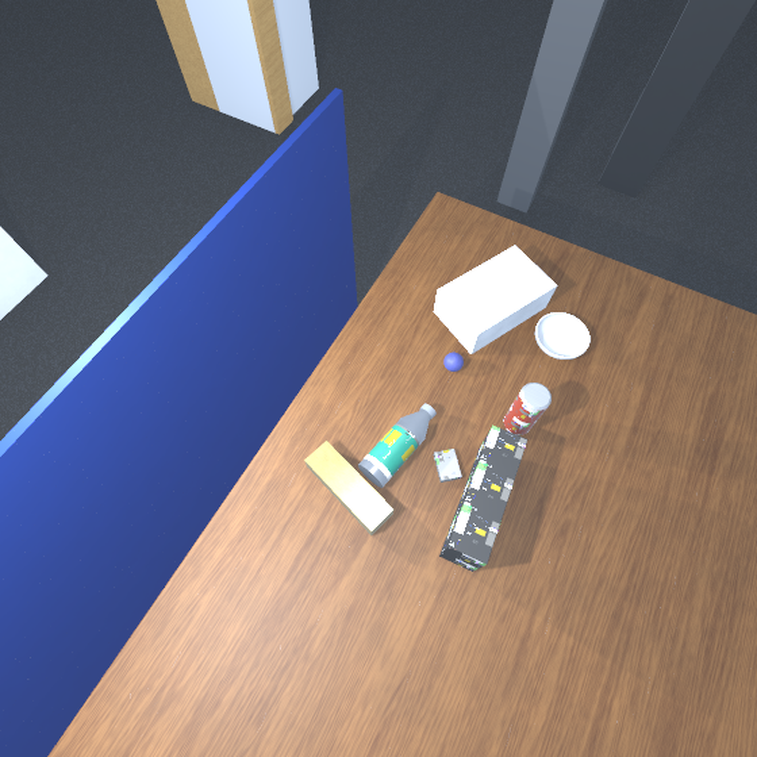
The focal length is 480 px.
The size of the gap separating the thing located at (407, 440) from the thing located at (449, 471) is 3.0 cm.
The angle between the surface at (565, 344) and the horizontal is 1 deg.
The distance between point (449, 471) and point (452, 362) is 21.8 cm.
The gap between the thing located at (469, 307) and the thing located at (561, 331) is 2.4 cm.
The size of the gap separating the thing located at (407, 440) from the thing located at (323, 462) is 1.1 cm.
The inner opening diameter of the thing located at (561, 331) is 10.5 cm.
